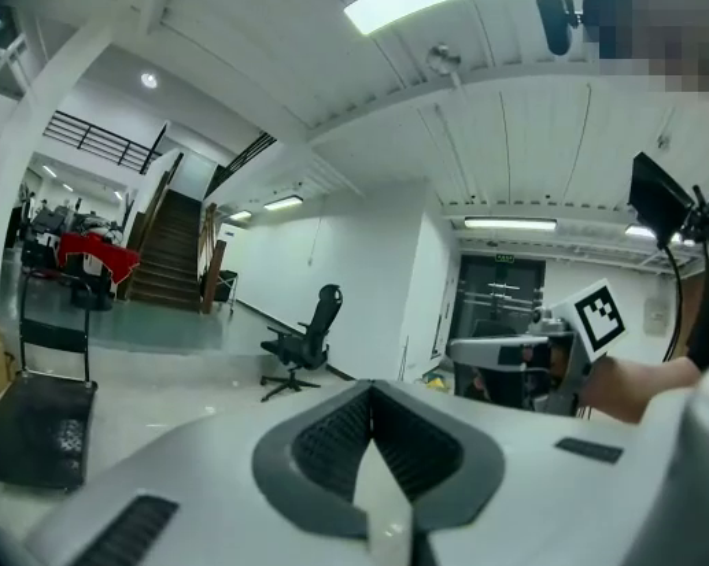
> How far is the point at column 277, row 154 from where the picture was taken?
Roughly 248.7 cm.
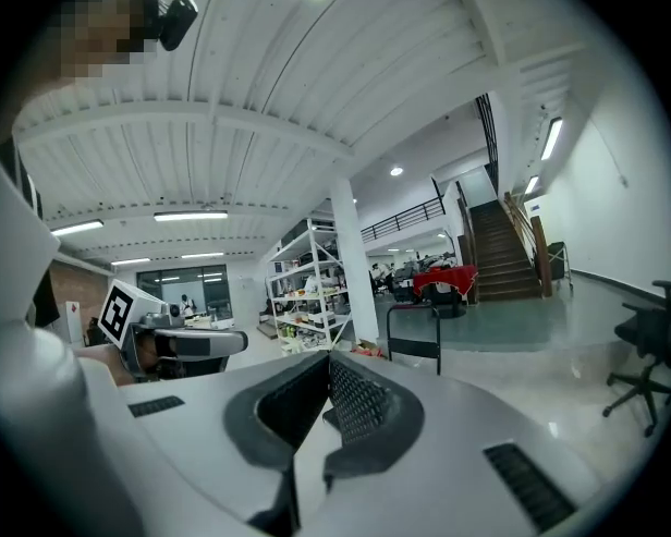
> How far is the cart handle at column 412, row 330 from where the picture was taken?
Roughly 222.5 cm.
